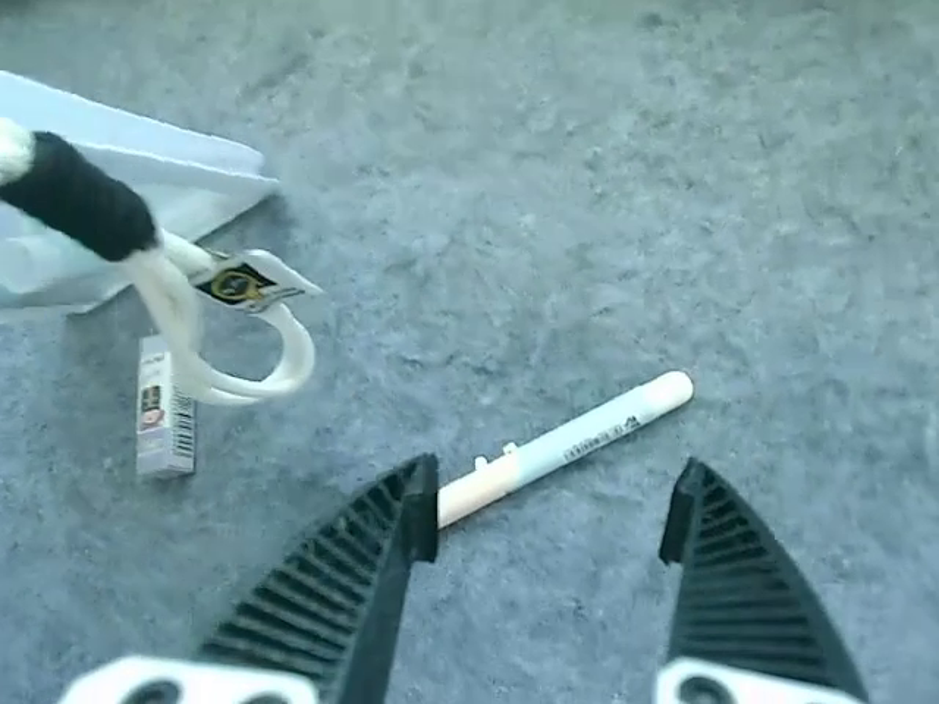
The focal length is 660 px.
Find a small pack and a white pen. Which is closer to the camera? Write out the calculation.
Small pack: at (162, 402), depth ≈ 26.7 cm
White pen: at (567, 446), depth ≈ 21.6 cm
Compare the depths: 21.6 < 26.7
Closer: white pen
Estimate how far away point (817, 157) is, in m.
0.23
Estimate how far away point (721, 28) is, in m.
0.25
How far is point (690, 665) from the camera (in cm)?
7.7
